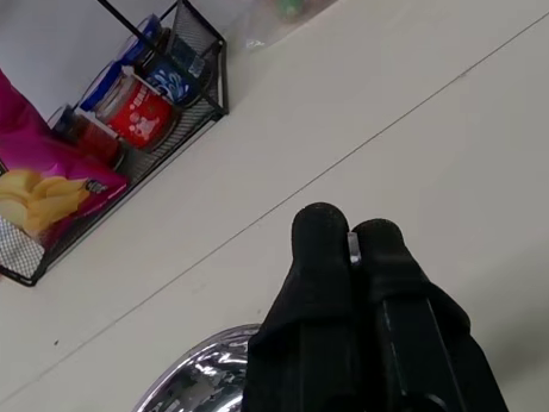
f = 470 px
Along the viewing direction, how far away is point (484,35)? Use cm. Around 23.5 cm.
Along the viewing direction, how far away is point (522,12)? Use cm. Around 22.5 cm.
Along the viewing direction, how far away is point (496,155)? Use cm. Around 18.3 cm.
Along the viewing direction, how far away is point (161,291)? Use cm. Around 31.3 cm.
